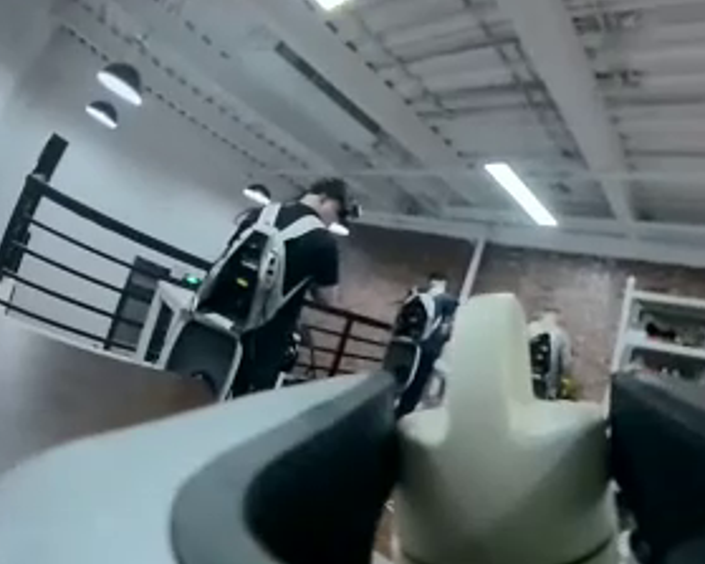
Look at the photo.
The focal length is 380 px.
the point at 582,274 observed depth (feet) ... 11.8
d(the point at 582,127, the point at 607,59) (feet) ... 1.6
range to the point at 625,1 (feet) ... 4.0
